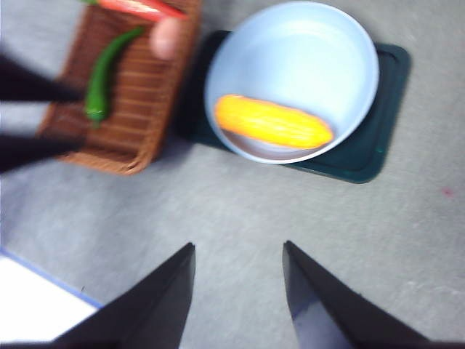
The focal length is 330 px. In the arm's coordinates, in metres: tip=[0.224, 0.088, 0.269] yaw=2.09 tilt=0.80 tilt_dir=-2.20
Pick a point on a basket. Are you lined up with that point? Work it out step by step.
Basket: at (139, 109)
Spot straight below the gripper: (330, 278)
Gap right in the image ~ -0.240 m
Gap up in the image ~ 0.227 m
Image right, in the arm's axes = (cos(yaw), sin(yaw)) = (cos(2.09), sin(2.09)) = (-0.496, 0.868)
Image up, in the arm's axes = (-sin(yaw), cos(yaw)) = (-0.868, -0.496)
Move = gap right * image right + gap up * image up = -0.240 * (-0.496, 0.868) + 0.227 * (-0.868, -0.496) = (-0.078, -0.321) m
Target = tip + move = (0.224, 0.088) + (-0.078, -0.321) = (0.146, -0.233) m
Length of the move = sqrt((-0.078)**2 + (-0.321)**2) = 0.330 m
Lined up (within 0.02 m)? 0.330 >= 0.02, so no
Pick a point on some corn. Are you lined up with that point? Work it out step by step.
Corn: at (274, 121)
Spot straight below the gripper: (330, 278)
Gap right in the image ~ -0.039 m
Gap up in the image ~ 0.160 m
Image right, in the arm's axes = (cos(yaw), sin(yaw)) = (cos(2.09), sin(2.09)) = (-0.496, 0.868)
Image up, in the arm's axes = (-sin(yaw), cos(yaw)) = (-0.868, -0.496)
Move = gap right * image right + gap up * image up = -0.039 * (-0.496, 0.868) + 0.160 * (-0.868, -0.496) = (-0.120, -0.113) m
Target = tip + move = (0.224, 0.088) + (-0.120, -0.113) = (0.104, -0.025) m
Length of the move = sqrt((-0.120)**2 + (-0.113)**2) = 0.165 m
Lined up (within 0.02 m)? 0.165 >= 0.02, so no
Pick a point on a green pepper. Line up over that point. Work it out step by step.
Green pepper: at (102, 76)
Spot straight below the gripper: (330, 278)
Gap right in the image ~ -0.285 m
Gap up in the image ~ 0.273 m
Image right, in the arm's axes = (cos(yaw), sin(yaw)) = (cos(2.09), sin(2.09)) = (-0.496, 0.868)
Image up, in the arm's axes = (-sin(yaw), cos(yaw)) = (-0.868, -0.496)
Move = gap right * image right + gap up * image up = -0.285 * (-0.496, 0.868) + 0.273 * (-0.868, -0.496) = (-0.096, -0.383) m
Target = tip + move = (0.224, 0.088) + (-0.096, -0.383) = (0.128, -0.295) m
Length of the move = sqrt((-0.096)**2 + (-0.383)**2) = 0.395 m
Already lined up (within 0.02 m)? 0.395 >= 0.02, so no
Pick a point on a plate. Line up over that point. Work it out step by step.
Plate: at (305, 37)
Spot straight below the gripper: (330, 278)
Gap right in the image ~ -0.002 m
Gap up in the image ~ 0.282 m
Image right, in the arm's axes = (cos(yaw), sin(yaw)) = (cos(2.09), sin(2.09)) = (-0.496, 0.868)
Image up, in the arm's axes = (-sin(yaw), cos(yaw)) = (-0.868, -0.496)
Move = gap right * image right + gap up * image up = -0.002 * (-0.496, 0.868) + 0.282 * (-0.868, -0.496) = (-0.244, -0.142) m
Target = tip + move = (0.224, 0.088) + (-0.244, -0.142) = (-0.020, -0.054) m
Length of the move = sqrt((-0.244)**2 + (-0.142)**2) = 0.282 m
Already lined up (within 0.02 m)? 0.282 >= 0.02, so no
